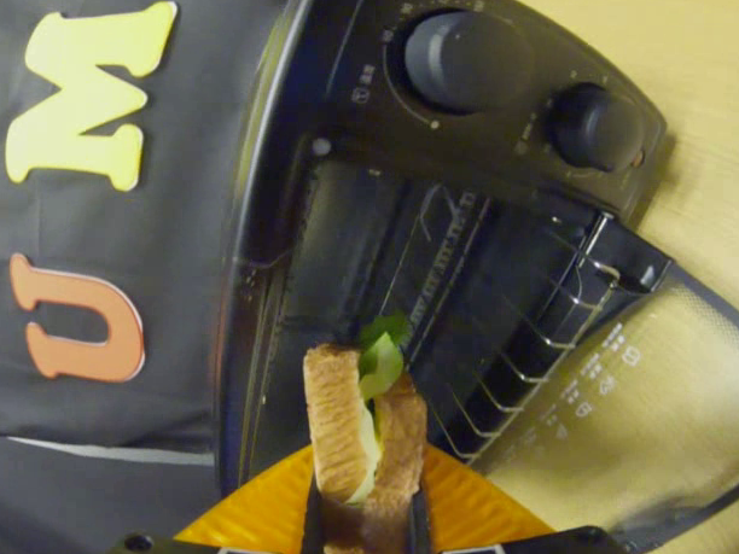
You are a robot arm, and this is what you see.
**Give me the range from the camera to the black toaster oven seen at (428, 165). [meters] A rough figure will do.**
0.11 m

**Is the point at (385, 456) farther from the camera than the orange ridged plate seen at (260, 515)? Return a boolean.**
true

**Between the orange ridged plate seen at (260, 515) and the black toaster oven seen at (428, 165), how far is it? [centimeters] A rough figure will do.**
12 cm

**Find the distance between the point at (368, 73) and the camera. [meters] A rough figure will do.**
0.09 m

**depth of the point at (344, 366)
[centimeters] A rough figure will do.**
11 cm

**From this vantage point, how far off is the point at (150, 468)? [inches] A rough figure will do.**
27 in

